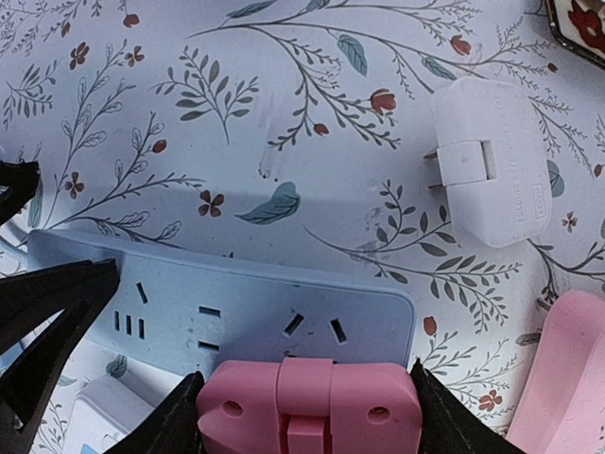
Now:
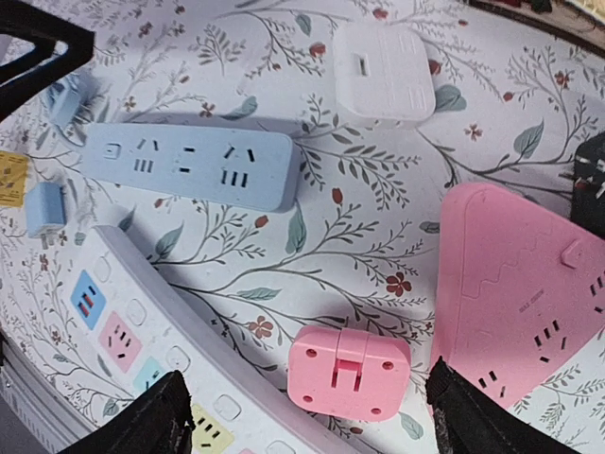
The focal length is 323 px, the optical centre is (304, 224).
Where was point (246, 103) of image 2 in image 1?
[279, 195]
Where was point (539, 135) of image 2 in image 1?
out of view
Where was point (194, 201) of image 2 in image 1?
hidden
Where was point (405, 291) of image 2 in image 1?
[495, 405]
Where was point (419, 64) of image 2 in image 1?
[537, 149]
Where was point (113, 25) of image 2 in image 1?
[32, 49]
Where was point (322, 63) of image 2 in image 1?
[394, 126]
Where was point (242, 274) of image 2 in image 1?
hidden
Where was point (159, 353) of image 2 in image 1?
out of view
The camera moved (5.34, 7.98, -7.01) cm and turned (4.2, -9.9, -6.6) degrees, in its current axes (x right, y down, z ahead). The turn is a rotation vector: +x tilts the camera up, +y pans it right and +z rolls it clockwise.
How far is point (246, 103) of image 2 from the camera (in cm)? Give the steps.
Same point in image 1: (279, 195)
Lens distortion: too large to triangulate
Depth: about 20.7 cm
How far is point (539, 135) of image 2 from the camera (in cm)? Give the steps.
Same point in image 1: out of view, so can't triangulate
Depth: about 16.0 cm
